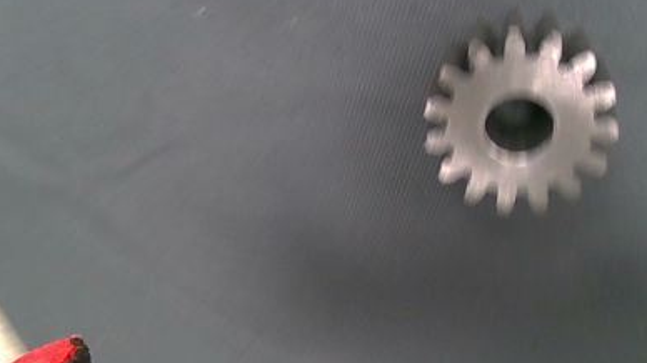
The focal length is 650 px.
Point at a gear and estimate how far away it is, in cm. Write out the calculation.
Position in the image: (541, 84)
Edges: (427, 120), (616, 120)
Apparent size = 616 - 427 = 189 px
True size: about 4.0 cm
Distance from the camera = focal length * true size / apparent size = 650 * 4.0 / 189 = 13.8 cm
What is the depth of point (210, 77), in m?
0.178
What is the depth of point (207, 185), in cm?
19.5
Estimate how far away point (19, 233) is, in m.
0.220
